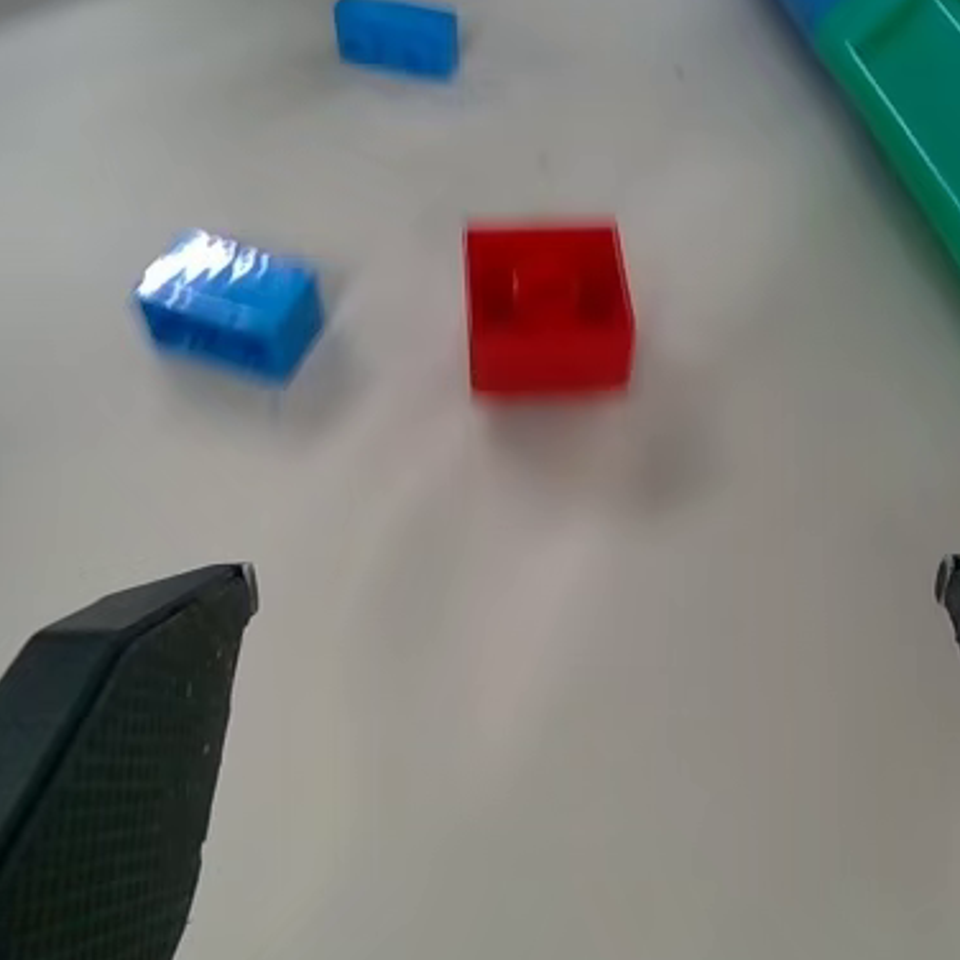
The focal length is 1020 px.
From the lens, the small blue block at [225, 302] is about 0.20 m away.
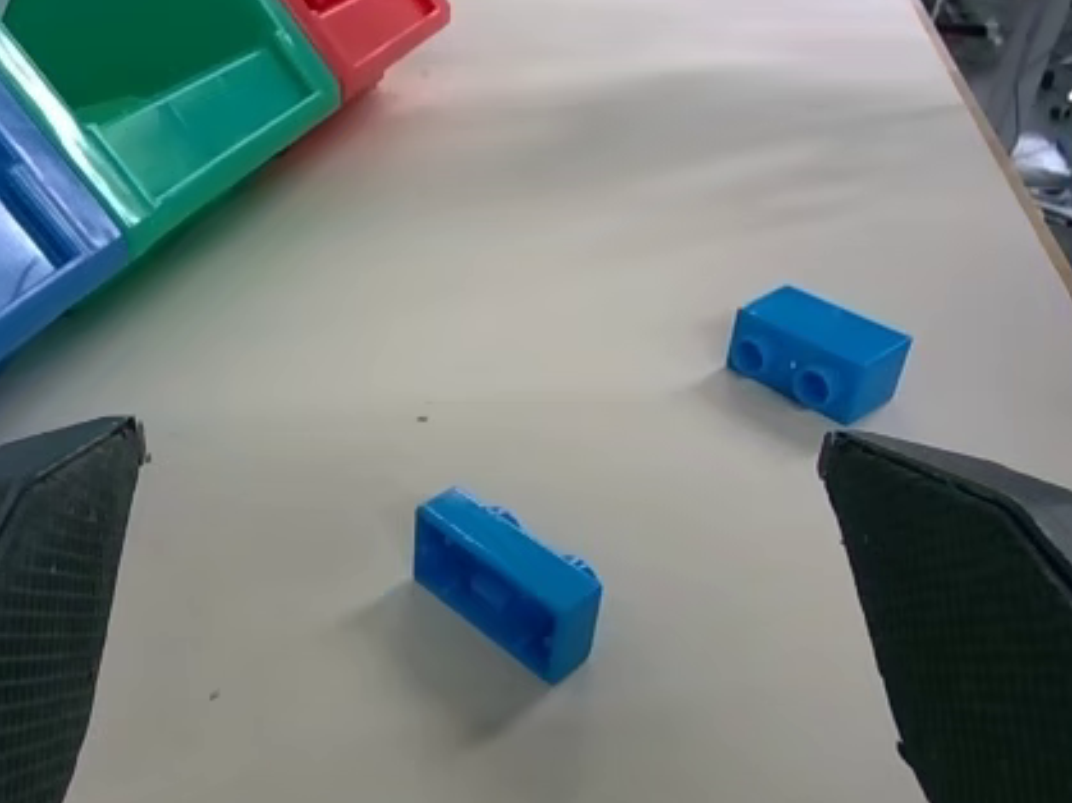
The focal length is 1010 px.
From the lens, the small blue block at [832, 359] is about 0.21 m away.
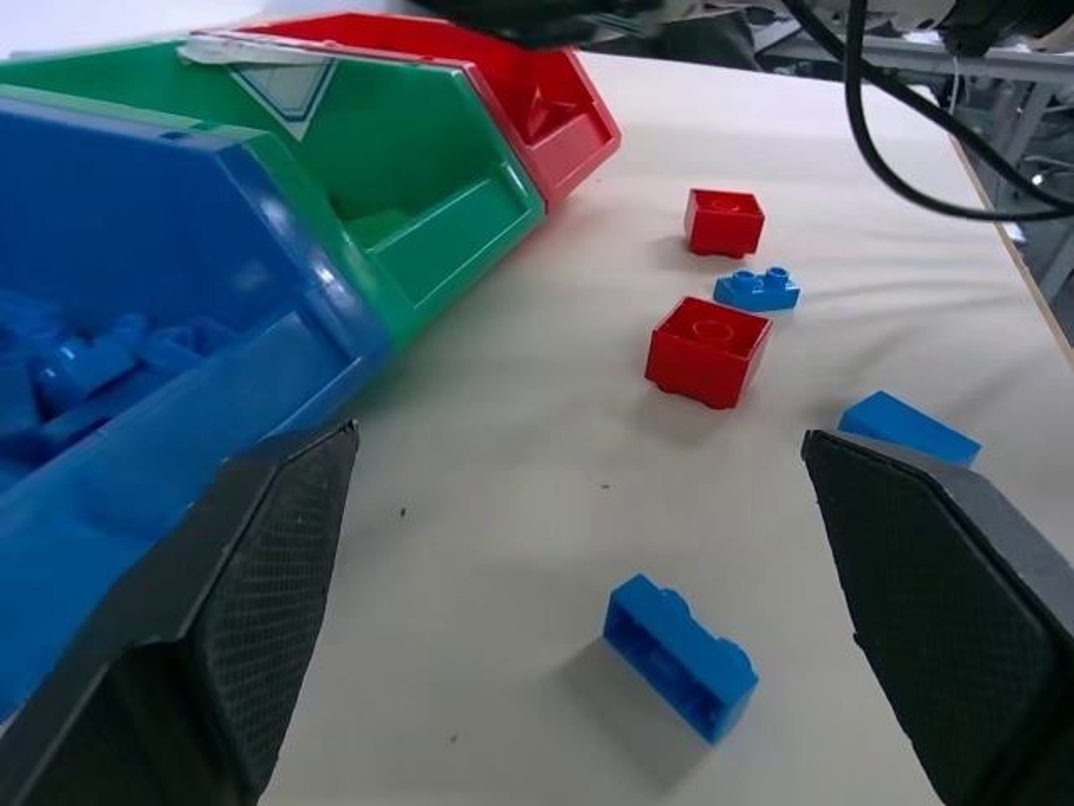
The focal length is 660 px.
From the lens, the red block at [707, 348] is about 0.21 m away.
